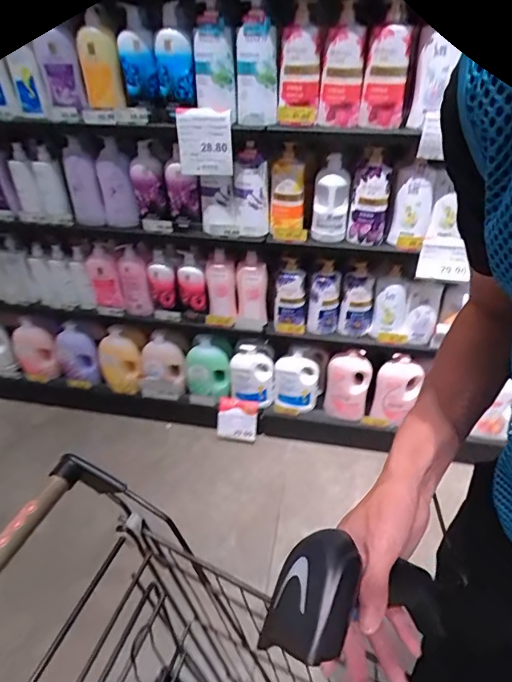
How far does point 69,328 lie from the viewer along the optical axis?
1735 mm

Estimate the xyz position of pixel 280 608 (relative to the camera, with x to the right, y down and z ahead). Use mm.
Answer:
(18, 199, 328)

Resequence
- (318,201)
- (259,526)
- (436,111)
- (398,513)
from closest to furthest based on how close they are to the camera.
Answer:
1. (398,513)
2. (436,111)
3. (318,201)
4. (259,526)

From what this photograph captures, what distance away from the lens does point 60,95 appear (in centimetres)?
116.2

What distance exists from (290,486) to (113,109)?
1309 millimetres

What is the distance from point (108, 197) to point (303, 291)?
68.7 cm

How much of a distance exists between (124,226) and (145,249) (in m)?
0.106

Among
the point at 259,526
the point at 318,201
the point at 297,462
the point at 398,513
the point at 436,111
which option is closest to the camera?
the point at 398,513

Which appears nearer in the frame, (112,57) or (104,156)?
(112,57)

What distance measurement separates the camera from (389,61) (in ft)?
3.284

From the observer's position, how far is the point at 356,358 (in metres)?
1.506

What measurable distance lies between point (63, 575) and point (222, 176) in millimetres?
1239

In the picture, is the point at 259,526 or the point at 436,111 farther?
the point at 259,526

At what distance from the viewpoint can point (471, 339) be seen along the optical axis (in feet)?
1.503

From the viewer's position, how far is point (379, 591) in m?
0.335

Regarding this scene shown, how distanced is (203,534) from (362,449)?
64.7 cm

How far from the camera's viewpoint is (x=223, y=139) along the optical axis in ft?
3.744

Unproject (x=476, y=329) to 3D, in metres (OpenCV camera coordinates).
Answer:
(0.229, -0.012, 0.458)

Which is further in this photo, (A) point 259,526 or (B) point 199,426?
(B) point 199,426

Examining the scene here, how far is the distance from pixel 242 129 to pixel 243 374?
83.2 cm

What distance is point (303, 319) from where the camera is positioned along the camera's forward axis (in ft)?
4.885

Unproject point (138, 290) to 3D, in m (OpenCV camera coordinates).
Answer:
(-0.422, -0.183, 1.582)

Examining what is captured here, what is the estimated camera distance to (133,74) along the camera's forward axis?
1.113m
